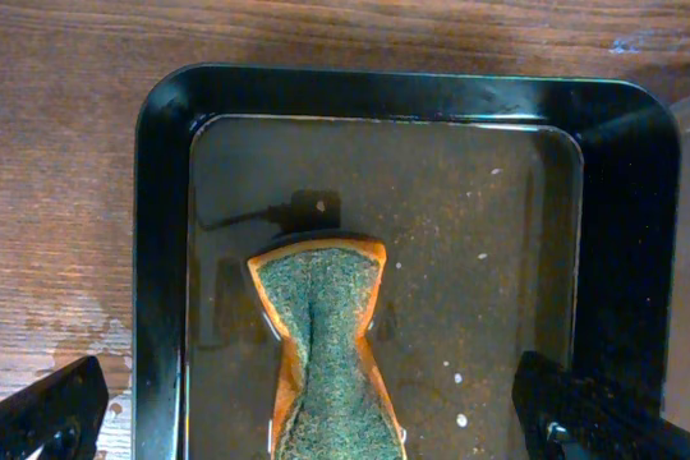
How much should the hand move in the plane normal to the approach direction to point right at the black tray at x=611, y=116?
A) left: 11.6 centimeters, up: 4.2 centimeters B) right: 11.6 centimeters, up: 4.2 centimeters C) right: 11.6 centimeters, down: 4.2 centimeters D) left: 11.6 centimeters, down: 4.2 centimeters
B)
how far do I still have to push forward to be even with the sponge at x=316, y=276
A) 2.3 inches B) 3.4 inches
A)
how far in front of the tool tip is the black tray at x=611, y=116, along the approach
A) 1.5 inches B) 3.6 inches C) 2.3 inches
B)
